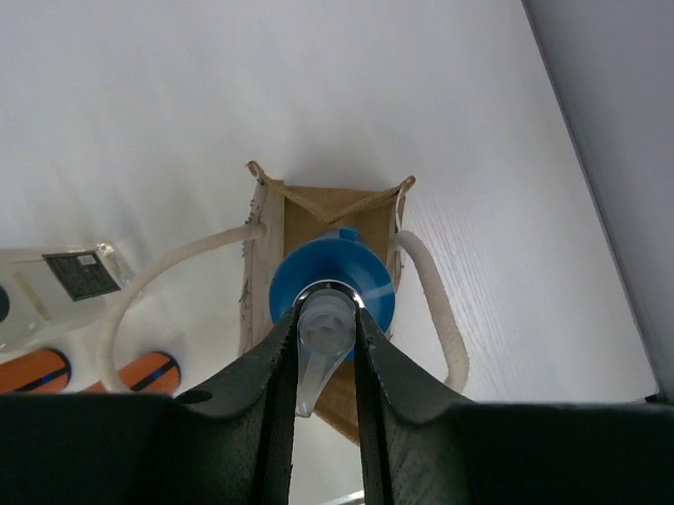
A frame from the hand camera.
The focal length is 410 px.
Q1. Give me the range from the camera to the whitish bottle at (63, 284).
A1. Along the camera's viewing axis, the whitish bottle at (63, 284) is 35.6 centimetres out.

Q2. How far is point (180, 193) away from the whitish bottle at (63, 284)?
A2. The segment joining point (180, 193) and the whitish bottle at (63, 284) has a length of 15.5 centimetres.

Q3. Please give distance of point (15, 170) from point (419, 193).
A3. In the real scene, point (15, 170) and point (419, 193) are separated by 46.0 centimetres, point to point.

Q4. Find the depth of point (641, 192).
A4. Point (641, 192) is at a depth of 41.0 centimetres.

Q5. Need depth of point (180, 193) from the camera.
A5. From the viewpoint of this photo, point (180, 193) is 46.1 centimetres away.

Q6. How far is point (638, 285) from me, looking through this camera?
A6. Relative to the camera, point (638, 285) sits at a depth of 44.2 centimetres.

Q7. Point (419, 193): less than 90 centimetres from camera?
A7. Yep.

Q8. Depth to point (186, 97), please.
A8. The camera sees point (186, 97) at a depth of 45.5 centimetres.

